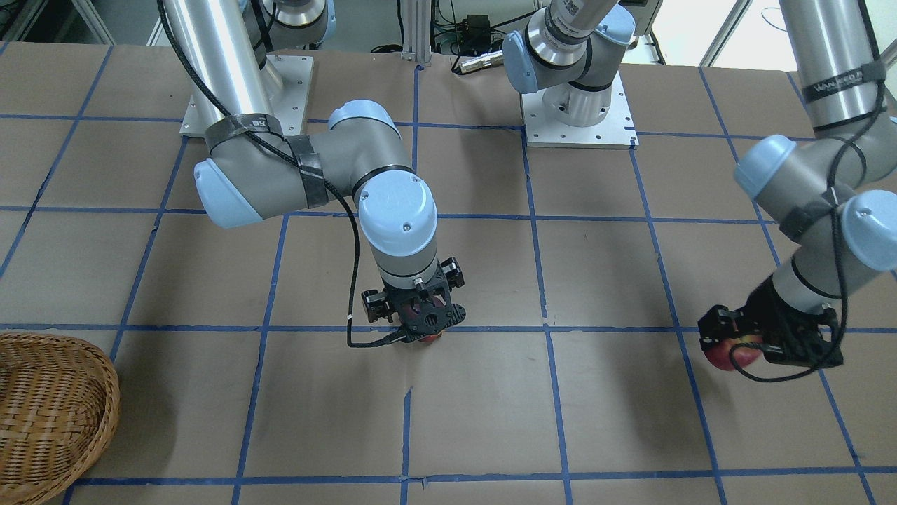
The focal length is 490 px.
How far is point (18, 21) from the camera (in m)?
2.271
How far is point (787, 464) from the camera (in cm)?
76.8
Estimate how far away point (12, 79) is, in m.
1.099
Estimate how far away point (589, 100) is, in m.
1.051
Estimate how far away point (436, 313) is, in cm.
59.5
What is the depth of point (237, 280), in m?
0.883
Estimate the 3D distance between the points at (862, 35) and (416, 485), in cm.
81.8
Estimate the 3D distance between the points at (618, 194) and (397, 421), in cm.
63.8
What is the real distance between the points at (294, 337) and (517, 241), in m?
0.447
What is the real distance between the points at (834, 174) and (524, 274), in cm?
49.0
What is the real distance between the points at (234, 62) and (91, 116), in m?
0.785
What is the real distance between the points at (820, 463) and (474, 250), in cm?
66.1
